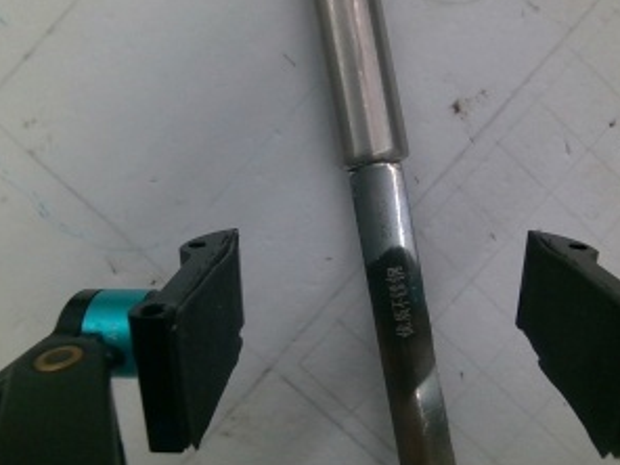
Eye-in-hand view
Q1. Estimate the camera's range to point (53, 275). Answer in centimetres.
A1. It's roughly 15.6 centimetres from the lens.

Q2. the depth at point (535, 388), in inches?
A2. It's roughly 5.9 inches from the lens.

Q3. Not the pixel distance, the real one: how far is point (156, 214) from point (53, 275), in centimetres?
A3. Roughly 4.0 centimetres.

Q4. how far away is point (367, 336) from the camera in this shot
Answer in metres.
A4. Around 0.151 metres.

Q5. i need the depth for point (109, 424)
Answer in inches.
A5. Around 2.2 inches.

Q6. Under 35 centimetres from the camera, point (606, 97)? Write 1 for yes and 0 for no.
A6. 1

